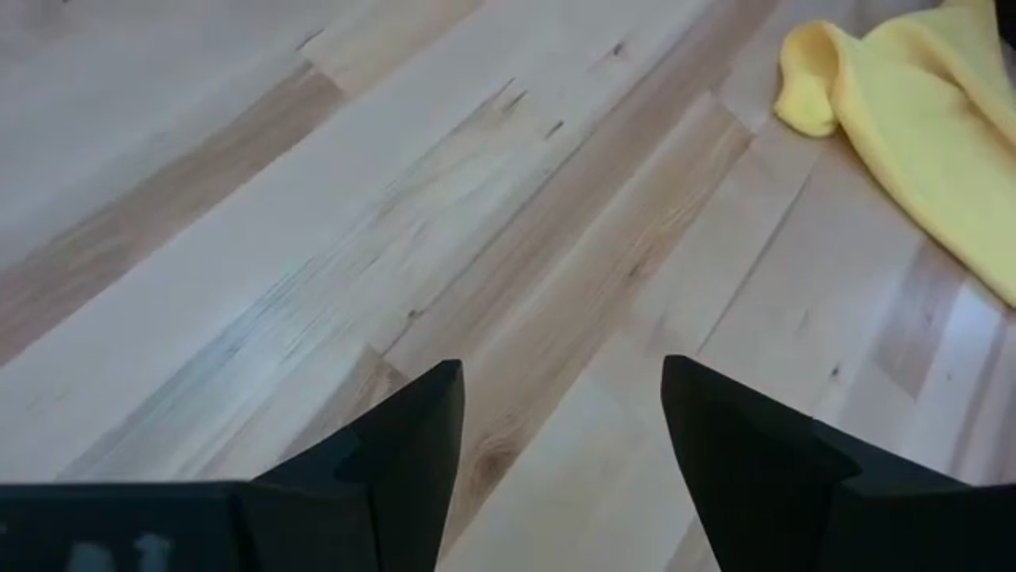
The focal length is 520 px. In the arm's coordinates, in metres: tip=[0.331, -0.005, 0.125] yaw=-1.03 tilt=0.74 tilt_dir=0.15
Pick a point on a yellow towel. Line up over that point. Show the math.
Yellow towel: at (908, 85)
Going straight down, the gripper lands at: (442, 424)
Offset right in the image ≈ 0.325 m
Offset up in the image ≈ 0.241 m
Image right, in the arm's axes = (cos(yaw), sin(yaw)) = (cos(-1.03), sin(-1.03)) = (0.515, -0.857)
Image up, in the arm's axes = (-sin(yaw), cos(yaw)) = (0.857, 0.515)
Move = offset right × image right + offset up × image up = 0.325 × (0.515, -0.857) + 0.241 × (0.857, 0.515) = (0.374, -0.154) m
New position = tip + move = (0.331, -0.005) + (0.374, -0.154) = (0.705, -0.159) m
Distance to move = √(0.374² + (-0.154)²) = 0.404 m
Lined up already (within 0.02 m)? 0.404 ≥ 0.02, so no
